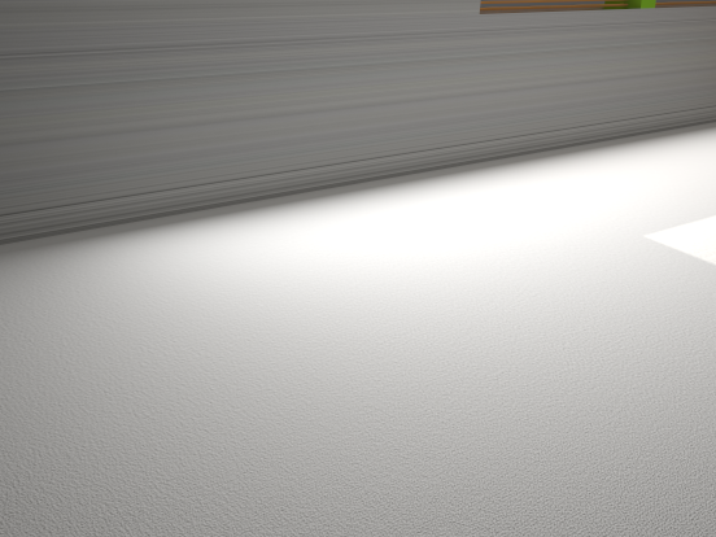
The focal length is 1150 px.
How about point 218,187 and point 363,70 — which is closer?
point 218,187

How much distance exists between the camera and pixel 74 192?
3681mm

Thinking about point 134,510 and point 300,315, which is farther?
point 300,315

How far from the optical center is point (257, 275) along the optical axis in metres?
3.44

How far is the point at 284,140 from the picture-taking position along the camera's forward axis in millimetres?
4265

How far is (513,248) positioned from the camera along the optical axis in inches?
153

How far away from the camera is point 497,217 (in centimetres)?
426

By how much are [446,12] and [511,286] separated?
1641 millimetres

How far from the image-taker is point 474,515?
220 centimetres

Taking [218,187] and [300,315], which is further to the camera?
[218,187]

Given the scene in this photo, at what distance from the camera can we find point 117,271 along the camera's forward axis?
11.1 feet

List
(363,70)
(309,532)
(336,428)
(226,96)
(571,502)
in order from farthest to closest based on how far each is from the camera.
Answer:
(363,70) > (226,96) > (336,428) > (571,502) > (309,532)

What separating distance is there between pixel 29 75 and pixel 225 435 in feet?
5.11

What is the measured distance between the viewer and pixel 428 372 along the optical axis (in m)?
2.83

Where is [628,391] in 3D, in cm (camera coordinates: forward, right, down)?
(281, 65, 29)

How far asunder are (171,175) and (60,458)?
1.79 metres

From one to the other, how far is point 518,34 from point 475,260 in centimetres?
172

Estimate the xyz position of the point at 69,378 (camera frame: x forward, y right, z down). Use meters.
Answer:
(2.65, -0.66, 0.25)

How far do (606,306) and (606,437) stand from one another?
0.89 m

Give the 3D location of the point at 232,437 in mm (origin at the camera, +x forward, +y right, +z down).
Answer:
(2432, -263, 353)

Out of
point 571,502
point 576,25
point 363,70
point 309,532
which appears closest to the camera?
point 309,532

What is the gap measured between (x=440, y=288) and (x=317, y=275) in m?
0.37

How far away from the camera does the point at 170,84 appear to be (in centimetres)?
383
